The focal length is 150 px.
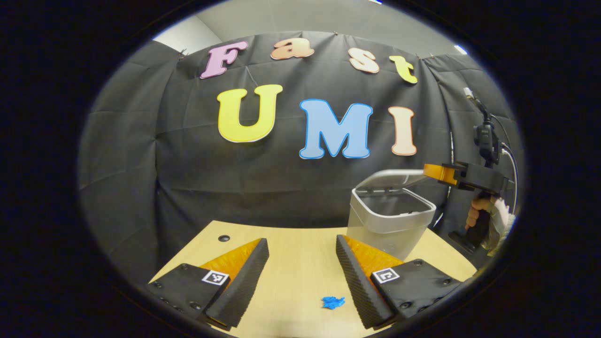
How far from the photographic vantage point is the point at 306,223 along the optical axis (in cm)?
77.9

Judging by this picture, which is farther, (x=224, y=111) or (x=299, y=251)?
(x=224, y=111)

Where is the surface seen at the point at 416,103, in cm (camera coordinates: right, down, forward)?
(81.2, -54.8, 68.4)

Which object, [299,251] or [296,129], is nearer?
[299,251]

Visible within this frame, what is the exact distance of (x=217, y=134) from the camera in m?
0.681

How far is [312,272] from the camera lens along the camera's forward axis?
0.400 meters

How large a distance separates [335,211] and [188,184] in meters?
0.853

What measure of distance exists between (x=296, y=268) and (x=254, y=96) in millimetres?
898

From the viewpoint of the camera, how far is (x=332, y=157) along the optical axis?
0.738 m

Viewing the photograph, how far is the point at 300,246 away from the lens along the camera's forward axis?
55.7cm

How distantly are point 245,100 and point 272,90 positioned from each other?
15.1 centimetres

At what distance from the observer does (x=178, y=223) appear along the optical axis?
2.372 feet

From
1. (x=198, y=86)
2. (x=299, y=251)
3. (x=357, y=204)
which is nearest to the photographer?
(x=357, y=204)

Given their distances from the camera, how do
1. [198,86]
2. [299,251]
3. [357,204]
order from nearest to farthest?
[357,204] → [299,251] → [198,86]

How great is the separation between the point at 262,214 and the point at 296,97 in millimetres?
720

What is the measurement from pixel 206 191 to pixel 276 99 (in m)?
0.678

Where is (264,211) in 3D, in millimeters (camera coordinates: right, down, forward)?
(-181, 228, 754)

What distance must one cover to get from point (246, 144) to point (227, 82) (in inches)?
17.99

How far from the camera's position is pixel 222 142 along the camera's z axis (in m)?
0.689

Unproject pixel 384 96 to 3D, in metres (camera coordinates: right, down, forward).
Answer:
(0.513, -0.519, 0.687)

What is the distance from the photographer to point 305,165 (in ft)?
2.413

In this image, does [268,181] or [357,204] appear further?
[268,181]

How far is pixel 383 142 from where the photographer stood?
2.415ft
